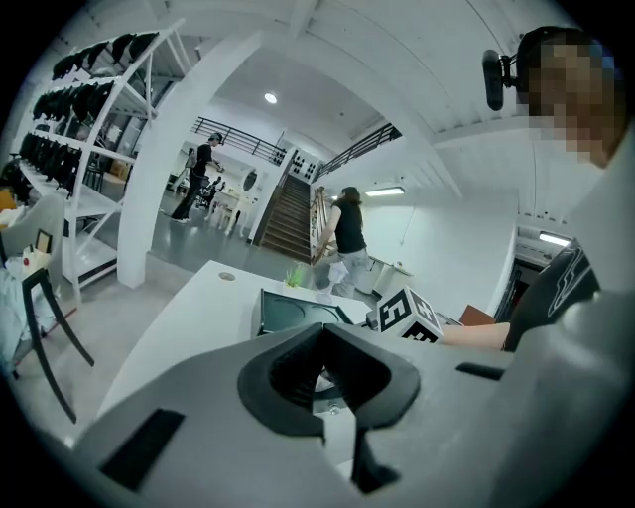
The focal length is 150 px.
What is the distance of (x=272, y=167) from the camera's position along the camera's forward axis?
4.728 metres

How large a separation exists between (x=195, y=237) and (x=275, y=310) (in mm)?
2448

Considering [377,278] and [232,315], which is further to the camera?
[377,278]

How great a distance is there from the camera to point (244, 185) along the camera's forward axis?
2.922 meters

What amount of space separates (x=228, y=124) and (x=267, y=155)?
6.317 feet

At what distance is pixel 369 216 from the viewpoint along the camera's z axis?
13.283 ft

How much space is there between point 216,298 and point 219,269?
0.549 ft

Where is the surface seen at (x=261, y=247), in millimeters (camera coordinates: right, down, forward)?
(-1163, -83, 2928)

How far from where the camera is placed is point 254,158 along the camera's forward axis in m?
4.596

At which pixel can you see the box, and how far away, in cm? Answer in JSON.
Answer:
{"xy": [292, 313], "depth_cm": 32.6}

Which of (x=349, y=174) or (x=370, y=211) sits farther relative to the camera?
(x=370, y=211)

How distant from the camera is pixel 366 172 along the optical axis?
3.163 metres

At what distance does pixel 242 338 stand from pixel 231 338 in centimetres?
2.4

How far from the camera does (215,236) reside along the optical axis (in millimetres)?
2354

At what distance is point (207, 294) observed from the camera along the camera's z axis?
343 mm

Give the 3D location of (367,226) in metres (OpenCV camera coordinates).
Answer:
(1.358, -0.693, 4.006)

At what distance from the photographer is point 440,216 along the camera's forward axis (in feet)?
7.520

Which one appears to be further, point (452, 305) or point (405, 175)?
point (405, 175)
